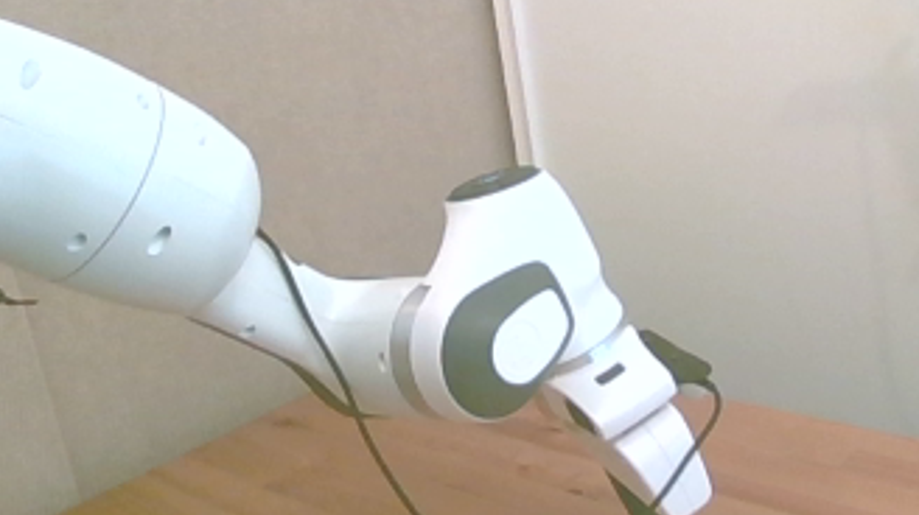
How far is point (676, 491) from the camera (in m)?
0.741
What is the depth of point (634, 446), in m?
0.734
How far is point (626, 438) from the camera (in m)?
0.738
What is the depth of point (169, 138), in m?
0.522
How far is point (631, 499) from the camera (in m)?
0.876
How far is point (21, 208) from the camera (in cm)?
48.4
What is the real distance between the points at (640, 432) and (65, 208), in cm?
39.1
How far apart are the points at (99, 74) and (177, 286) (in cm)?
10.9
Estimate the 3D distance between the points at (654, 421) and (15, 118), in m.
0.433
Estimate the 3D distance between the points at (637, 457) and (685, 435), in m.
0.036
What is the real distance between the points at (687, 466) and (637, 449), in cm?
3.8
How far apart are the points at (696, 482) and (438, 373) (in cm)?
19.8
